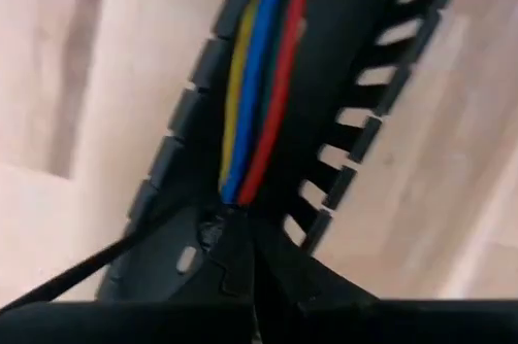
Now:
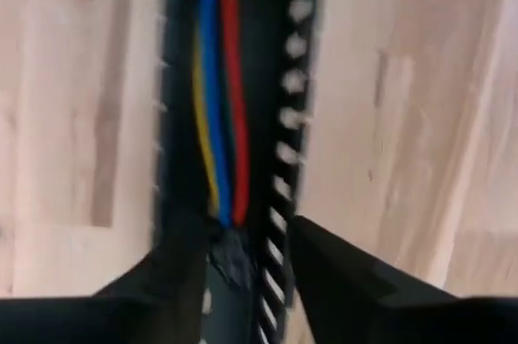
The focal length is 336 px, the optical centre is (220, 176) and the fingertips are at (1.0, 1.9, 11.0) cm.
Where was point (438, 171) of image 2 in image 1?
[476, 167]
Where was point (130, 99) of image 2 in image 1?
[110, 25]
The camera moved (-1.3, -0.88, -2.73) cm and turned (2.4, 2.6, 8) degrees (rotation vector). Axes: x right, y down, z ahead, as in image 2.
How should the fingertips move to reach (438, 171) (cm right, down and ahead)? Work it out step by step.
Match in image 1: (476, 167)
Lens distortion: small
Corrected for the turn = (476, 167) rotated by (-2.4, -2.6, -8) degrees = (450, 148)
Shift in y = 148 - 171 = -23 px
Pixels from centre = 148 - 176 = -28 px
Depth = (focal length × move down - pixels from centre × move ahead) / shift = (336 × (-0.88) - (-28) × (-2.73)) / (-23) = (-295.68 - 76.44) / (-23) = -372.12 / (-23) = 16.2 cm
Right of the camera = (x - centre x) × depth / focal length = (438 - 220) × 16.2 / 336 = 10.5 cm
Down from the camera = (y - centre y) × depth / focal length = (171 - 176) × 16.2 / 336 = -0.2 cm
From the fingertips = (right, down, depth) - fingertips = (10.5, -0.2, 16.2) - (1.0, 1.9, 11.0) = (9.5, -2.1, 5.2) cm
Between the fingers? no
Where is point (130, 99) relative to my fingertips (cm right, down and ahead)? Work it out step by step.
Match in image 1: (110, 25)
Lens distortion: small
Corrected for the turn = (110, 25) rotated by (-2.4, -2.6, -8) degrees = (76, 57)
Shift in x = 76 - 130 = -54 px
Pixels from centre = 76 - 220 = -144 px
Depth = (focal length × move right - pixels from centre × move ahead) / shift = (336 × (-1.3) - (-144) × (-2.73)) / (-54) = (-436.8 - 393.12) / (-54) = -829.92 / (-54) = 15.4 cm
Right of the camera = (x - centre x) × depth / focal length = (130 - 220) × 15.4 / 336 = -4.1 cm
Down from the camera = (y - centre y) × depth / focal length = (99 - 176) × 15.4 / 336 = -3.5 cm
From the fingertips = (right, down, depth) - fingertips = (-4.1, -3.5, 15.4) - (1.0, 1.9, 11.0) = (-5.1, -5.4, 4.4) cm
Between the fingers? no
